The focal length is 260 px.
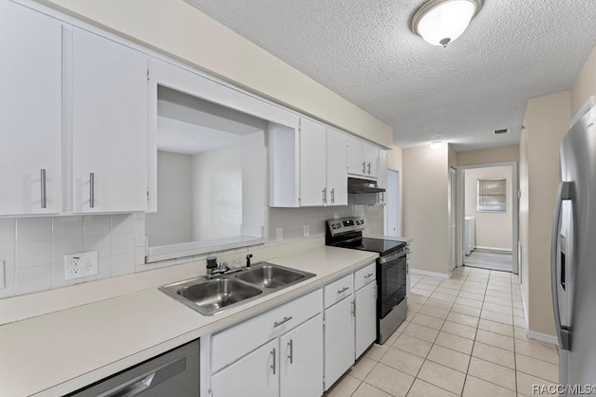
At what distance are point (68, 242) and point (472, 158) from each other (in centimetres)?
643

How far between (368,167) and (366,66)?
1.41 meters

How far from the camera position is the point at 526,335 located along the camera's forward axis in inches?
107

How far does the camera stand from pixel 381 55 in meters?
1.92

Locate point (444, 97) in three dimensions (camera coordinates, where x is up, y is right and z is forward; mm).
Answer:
(1073, 1556, 2699)

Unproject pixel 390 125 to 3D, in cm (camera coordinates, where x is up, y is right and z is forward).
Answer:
(107, 136, 374)

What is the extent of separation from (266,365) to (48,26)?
1803 mm

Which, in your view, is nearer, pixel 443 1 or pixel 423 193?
pixel 443 1

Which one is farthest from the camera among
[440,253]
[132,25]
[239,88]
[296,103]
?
[440,253]

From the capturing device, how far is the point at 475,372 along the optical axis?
216 cm

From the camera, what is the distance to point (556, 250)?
4.51 ft

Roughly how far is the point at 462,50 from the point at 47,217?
8.92ft

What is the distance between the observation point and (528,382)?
205cm

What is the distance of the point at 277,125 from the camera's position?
224cm

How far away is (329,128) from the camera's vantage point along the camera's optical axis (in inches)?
101

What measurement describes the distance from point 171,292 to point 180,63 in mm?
1289

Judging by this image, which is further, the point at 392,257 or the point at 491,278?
the point at 491,278

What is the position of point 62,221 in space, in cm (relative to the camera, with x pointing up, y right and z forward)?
(-11, -113, 123)

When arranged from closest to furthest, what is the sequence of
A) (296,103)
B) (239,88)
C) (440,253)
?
(239,88), (296,103), (440,253)

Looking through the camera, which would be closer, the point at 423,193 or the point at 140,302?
the point at 140,302

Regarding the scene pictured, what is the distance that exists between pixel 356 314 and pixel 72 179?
2.13 meters

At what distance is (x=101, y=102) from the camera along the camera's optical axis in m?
1.11

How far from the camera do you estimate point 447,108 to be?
3030 millimetres
